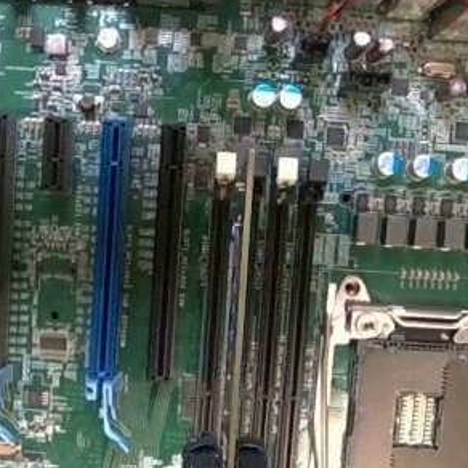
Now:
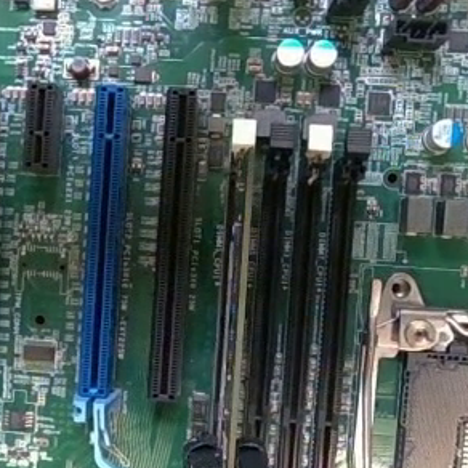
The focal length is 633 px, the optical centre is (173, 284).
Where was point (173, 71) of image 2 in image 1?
[166, 107]
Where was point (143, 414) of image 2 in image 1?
[142, 392]
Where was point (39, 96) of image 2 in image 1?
[55, 129]
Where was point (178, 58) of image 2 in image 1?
[170, 96]
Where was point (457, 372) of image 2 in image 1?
[396, 355]
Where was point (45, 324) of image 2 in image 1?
[59, 319]
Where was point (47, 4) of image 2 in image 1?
[59, 48]
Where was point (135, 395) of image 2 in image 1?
[135, 377]
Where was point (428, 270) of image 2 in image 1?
[374, 272]
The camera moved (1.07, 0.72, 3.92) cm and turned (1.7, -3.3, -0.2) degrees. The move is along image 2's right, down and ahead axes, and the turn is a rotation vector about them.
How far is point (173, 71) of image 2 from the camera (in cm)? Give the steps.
In image 1: (166, 107)
Lens distortion: small
With the camera's turn undone = (166, 107) rotated by (-1.7, 3.3, 0.2) degrees = (203, 127)
Disparity in y = 127 - 71 = 56 px
Pixels from centre = 127 - 284 = -157 px
Depth = (focal length * move down - pixels from centre * move ahead) / disparity = (633 * 0.72 - (-157) * 3.92) / 56 = (455.76 - (-615.44)) / 56 = 1071.2 / 56 = 19.1 cm
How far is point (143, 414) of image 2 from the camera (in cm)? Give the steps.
In image 1: (142, 392)
Lens distortion: small
With the camera's turn undone = (142, 392) rotated by (-1.7, 3.3, 0.2) degrees = (178, 411)
Disparity in x = 178 - 143 = 35 px
Pixels from centre = 178 - 173 = 5 px
Depth = (focal length * move right - pixels from centre * move ahead) / disparity = (633 * 1.07 - 5 * 3.92) / 35 = (677.31 - 19.6) / 35 = 657.71 / 35 = 18.8 cm
